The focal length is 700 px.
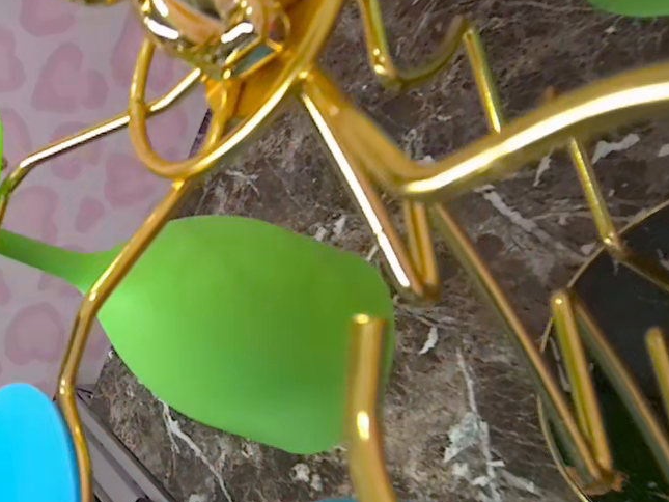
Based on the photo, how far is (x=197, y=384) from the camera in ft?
0.782

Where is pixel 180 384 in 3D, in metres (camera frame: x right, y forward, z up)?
(-0.052, 0.238, -0.043)

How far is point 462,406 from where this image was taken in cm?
42.8

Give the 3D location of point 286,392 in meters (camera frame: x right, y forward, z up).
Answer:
(-0.017, 0.253, -0.047)

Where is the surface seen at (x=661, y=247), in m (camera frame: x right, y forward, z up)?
(0.130, 0.377, -0.001)

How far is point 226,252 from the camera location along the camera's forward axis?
248 mm

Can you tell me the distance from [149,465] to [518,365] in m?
0.313

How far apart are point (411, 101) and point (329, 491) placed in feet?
0.823

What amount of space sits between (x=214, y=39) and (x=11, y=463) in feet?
0.287

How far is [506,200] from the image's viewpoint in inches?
18.02

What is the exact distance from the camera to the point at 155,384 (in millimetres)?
241

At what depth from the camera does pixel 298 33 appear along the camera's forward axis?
13.8 centimetres

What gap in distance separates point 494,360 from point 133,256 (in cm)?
31.5

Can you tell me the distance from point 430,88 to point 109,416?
387 millimetres

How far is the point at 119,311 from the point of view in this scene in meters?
0.226

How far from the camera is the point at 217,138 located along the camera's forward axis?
0.147 m

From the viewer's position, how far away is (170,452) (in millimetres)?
570
